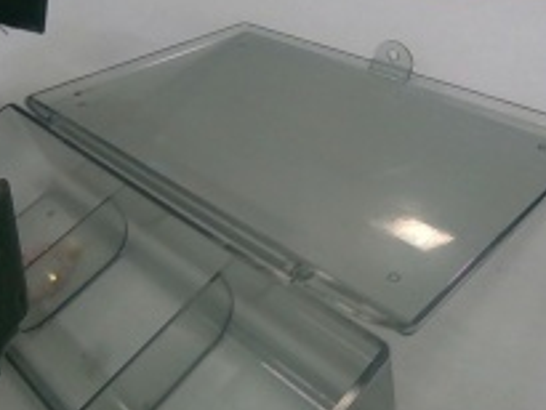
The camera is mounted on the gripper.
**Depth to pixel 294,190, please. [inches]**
~8.8in

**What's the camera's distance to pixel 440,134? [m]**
~0.227m

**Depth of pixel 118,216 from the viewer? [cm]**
~23.0cm

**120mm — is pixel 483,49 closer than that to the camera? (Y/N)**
N

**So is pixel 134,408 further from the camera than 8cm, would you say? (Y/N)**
Y

